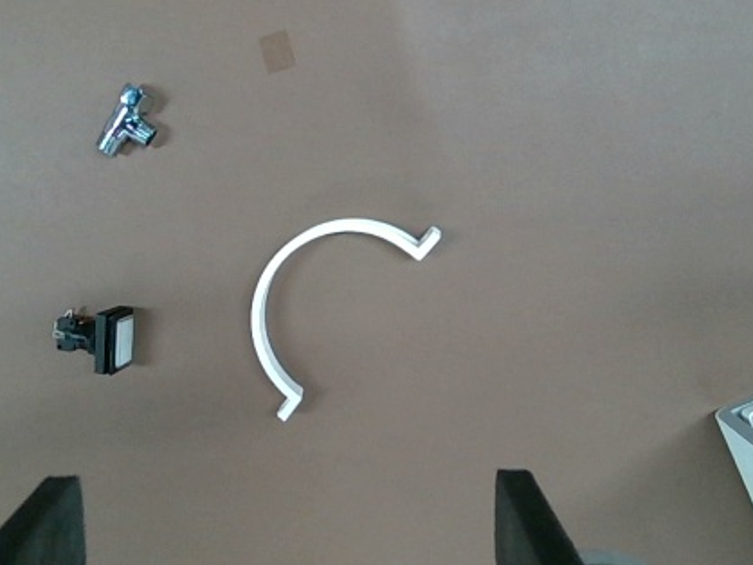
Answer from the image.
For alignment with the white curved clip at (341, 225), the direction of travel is right.
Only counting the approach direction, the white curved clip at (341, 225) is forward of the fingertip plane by 15.8 inches.
